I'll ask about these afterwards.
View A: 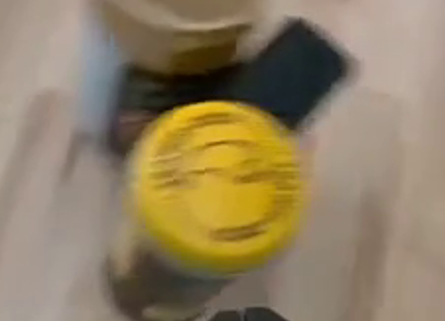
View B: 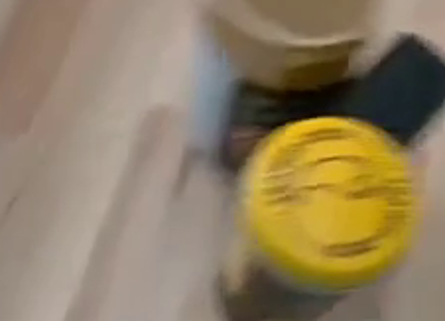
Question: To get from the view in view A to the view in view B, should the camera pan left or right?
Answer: Left.

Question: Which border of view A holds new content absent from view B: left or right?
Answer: Right.

